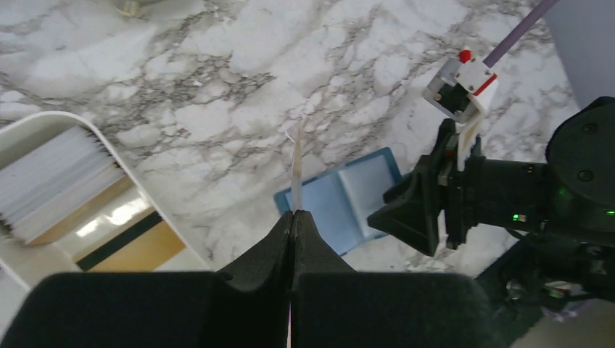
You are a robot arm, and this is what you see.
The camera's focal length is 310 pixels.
Query: Find the depth of point column 352, row 241.
(1) 15.2 inches
(2) 32.8 inches
(3) 3.3 inches
(4) 7.1 inches
Result: (1) 15.2 inches
Query: In three-dimensional space, how far apart are point column 404, row 97 and point column 170, row 144?
(1) 12.5 inches
(2) 20.7 inches
Result: (1) 12.5 inches
Query: From the camera, how far is point column 431, row 30?
(1) 18.9 inches
(2) 2.1 inches
(3) 9.1 inches
(4) 4.4 inches
Result: (1) 18.9 inches
Query: Pick the nearer of point column 581, row 141 and point column 38, row 83.
(1) point column 38, row 83
(2) point column 581, row 141
Result: (2) point column 581, row 141
Query: Give the 3D distance separating point column 431, row 30 and point column 38, row 83.
(1) 19.7 inches
(2) 54.6 inches
(3) 27.7 inches
(4) 38.9 inches
Result: (1) 19.7 inches
Query: Of point column 170, row 144 and point column 38, row 268, which one is farther from the camera?
(1) point column 38, row 268
(2) point column 170, row 144
Result: (2) point column 170, row 144
Query: Range to point column 404, row 97?
(1) 17.7 inches
(2) 37.0 inches
(3) 77.5 inches
Result: (1) 17.7 inches
